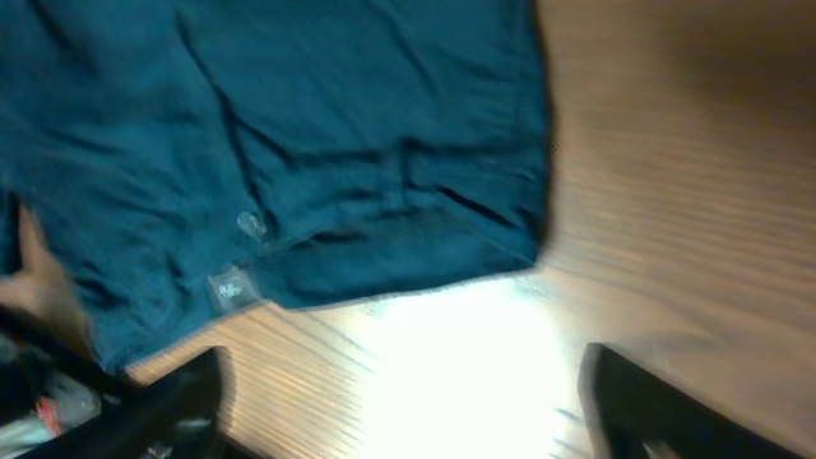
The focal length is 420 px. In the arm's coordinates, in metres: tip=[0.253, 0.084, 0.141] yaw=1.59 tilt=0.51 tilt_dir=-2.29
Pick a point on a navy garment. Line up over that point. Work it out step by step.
Navy garment: pixel (298, 140)
Spot straight below the gripper: (506, 268)
Offset right in the image: about -0.134 m
Offset up in the image: about 0.075 m
Image right, in the arm's axes = (cos(yaw), sin(yaw)) = (cos(1.59), sin(1.59)) = (-0.019, 1.000)
Image up, in the arm's axes = (-sin(yaw), cos(yaw)) = (-1.000, -0.019)
Move = offset right * image right + offset up * image up = -0.134 * (-0.019, 1.000) + 0.075 * (-1.000, -0.019) = (-0.072, -0.135) m
New position = tip + move = (0.253, 0.084) + (-0.072, -0.135) = (0.181, -0.051) m
Distance to move = sqrt((-0.072)^2 + (-0.135)^2) = 0.153 m
Lined up before the move (within 0.02 m)? 0.153 >= 0.02, so no
